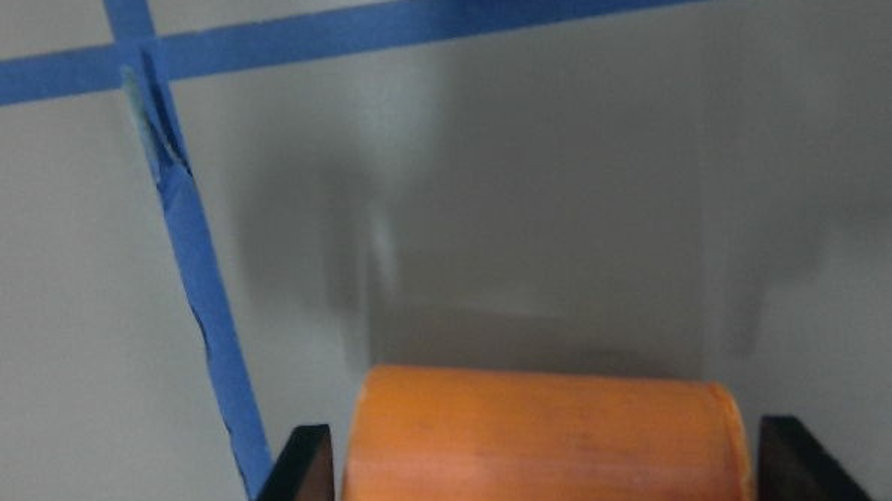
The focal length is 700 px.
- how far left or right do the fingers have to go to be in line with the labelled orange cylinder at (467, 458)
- left by 0.016 m
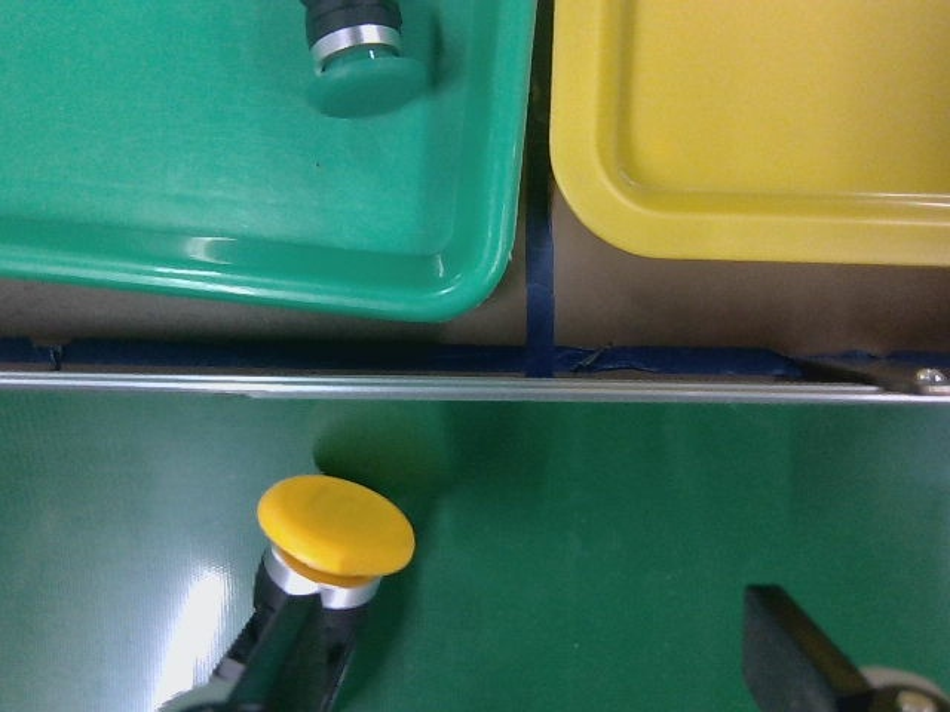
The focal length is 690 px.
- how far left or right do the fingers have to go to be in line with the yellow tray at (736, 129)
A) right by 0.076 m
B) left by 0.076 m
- A) right by 0.076 m
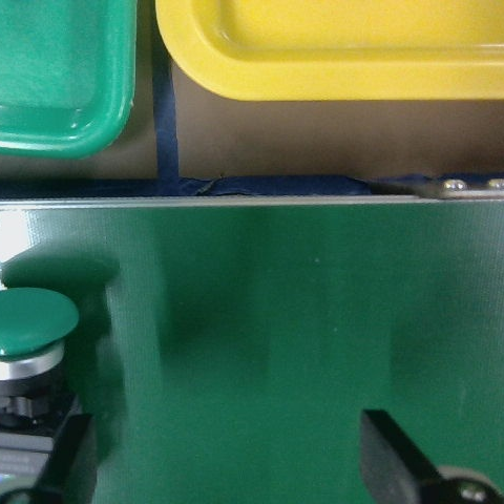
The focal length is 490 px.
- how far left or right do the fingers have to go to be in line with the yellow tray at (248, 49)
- right by 0.013 m
